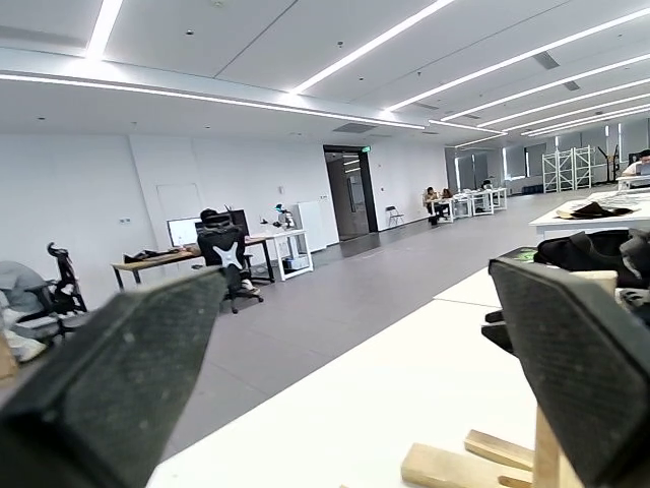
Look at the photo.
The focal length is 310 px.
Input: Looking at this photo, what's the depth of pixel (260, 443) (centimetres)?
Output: Pixel (260, 443) is at a depth of 40.0 centimeters.
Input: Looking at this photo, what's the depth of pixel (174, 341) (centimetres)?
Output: Pixel (174, 341) is at a depth of 6.8 centimeters.
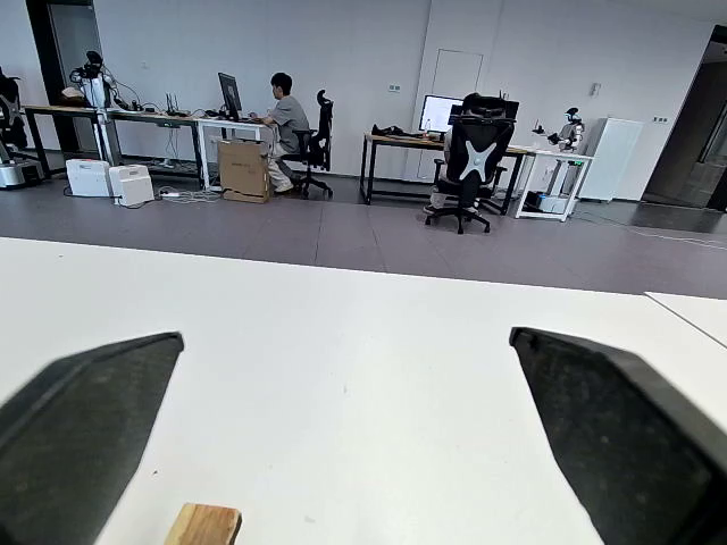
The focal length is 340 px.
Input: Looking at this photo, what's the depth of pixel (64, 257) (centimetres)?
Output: Pixel (64, 257) is at a depth of 33.6 centimeters.
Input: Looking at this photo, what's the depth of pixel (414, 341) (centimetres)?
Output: Pixel (414, 341) is at a depth of 26.8 centimeters.
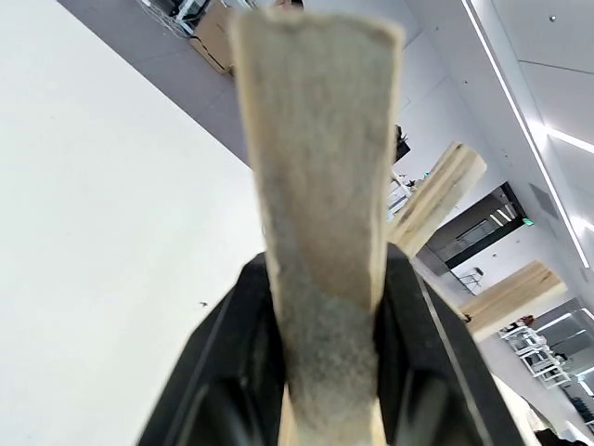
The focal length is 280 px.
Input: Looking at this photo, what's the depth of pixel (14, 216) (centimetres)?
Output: Pixel (14, 216) is at a depth of 18.7 centimeters.
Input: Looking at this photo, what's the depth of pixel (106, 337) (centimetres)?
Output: Pixel (106, 337) is at a depth of 18.4 centimeters.
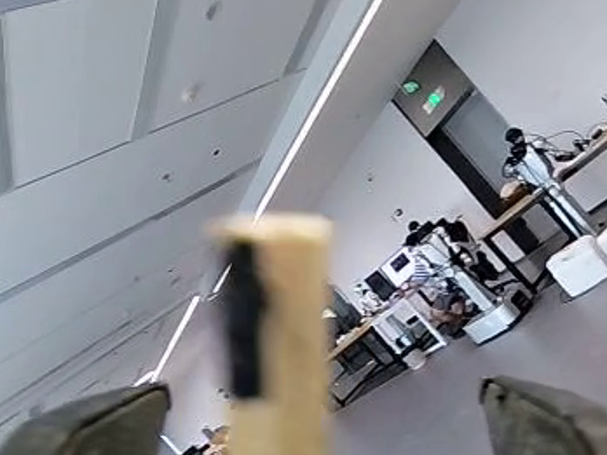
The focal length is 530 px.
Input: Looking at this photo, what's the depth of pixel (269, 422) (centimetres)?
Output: Pixel (269, 422) is at a depth of 7.5 centimeters.
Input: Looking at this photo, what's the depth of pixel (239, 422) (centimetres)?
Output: Pixel (239, 422) is at a depth of 7.5 centimeters.
